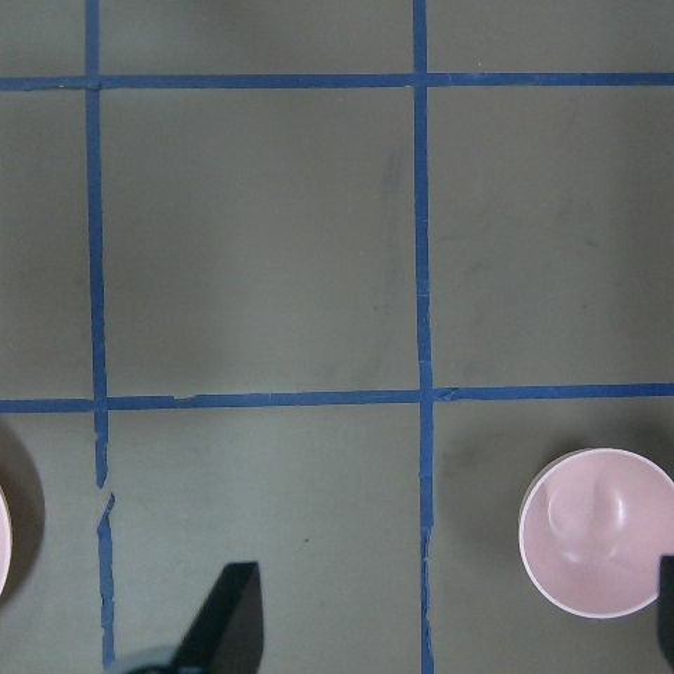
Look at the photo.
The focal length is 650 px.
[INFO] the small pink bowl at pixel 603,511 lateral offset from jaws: 13.5 cm right.
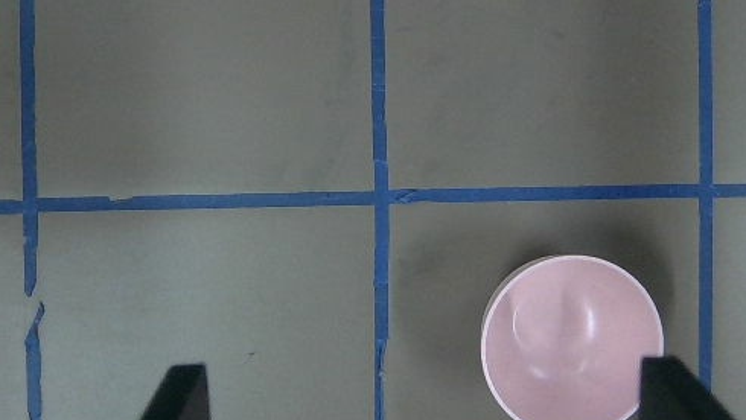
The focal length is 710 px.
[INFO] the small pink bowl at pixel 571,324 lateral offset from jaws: 13.1 cm right.
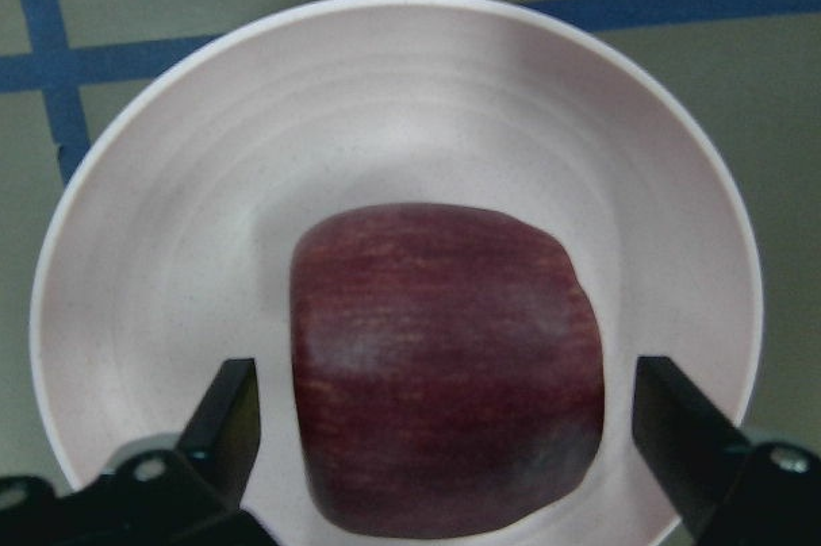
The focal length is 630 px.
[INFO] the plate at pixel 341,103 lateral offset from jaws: 2.7 cm left.
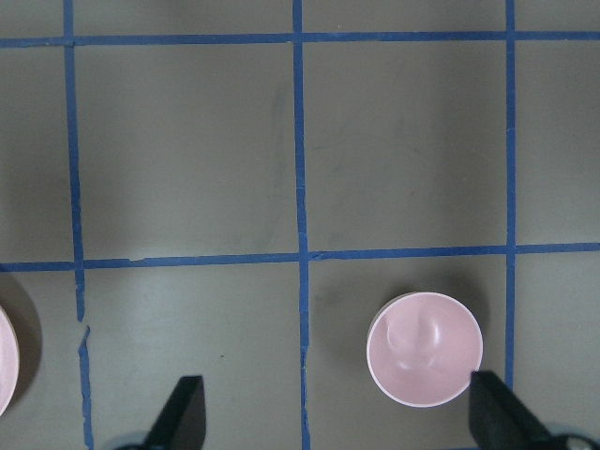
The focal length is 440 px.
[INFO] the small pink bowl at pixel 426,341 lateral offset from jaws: 12.5 cm right.
